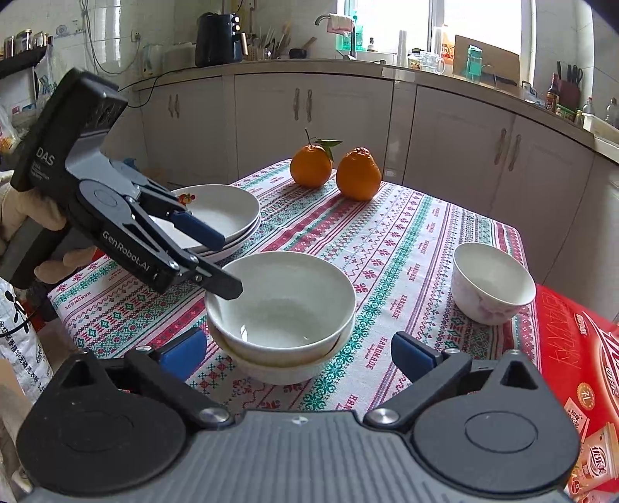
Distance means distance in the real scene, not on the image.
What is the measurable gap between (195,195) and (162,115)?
1472 millimetres

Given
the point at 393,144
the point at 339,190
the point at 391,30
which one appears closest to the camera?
the point at 339,190

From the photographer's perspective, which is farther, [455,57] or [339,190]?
[455,57]

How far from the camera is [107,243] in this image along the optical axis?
131 mm

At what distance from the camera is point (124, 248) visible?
0.438 feet

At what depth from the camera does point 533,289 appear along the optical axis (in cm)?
23.7

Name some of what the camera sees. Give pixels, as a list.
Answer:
- red cardboard box (580,368)
- small flowered bowl (489,286)

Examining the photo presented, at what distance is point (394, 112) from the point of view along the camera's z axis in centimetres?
92.1

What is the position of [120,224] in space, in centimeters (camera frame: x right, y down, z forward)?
(-9.7, -2.2, 13.3)

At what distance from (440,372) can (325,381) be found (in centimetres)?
16.2

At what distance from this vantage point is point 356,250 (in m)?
0.373

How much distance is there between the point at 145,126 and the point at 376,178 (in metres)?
1.771

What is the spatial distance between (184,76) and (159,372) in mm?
1650

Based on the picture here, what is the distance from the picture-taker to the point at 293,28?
125.0 cm

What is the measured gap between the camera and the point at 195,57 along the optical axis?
114.6 centimetres

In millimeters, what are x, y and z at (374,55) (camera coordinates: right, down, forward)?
(395, -1103, 1183)

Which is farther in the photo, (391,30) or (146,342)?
(391,30)

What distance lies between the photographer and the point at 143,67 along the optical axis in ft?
4.323
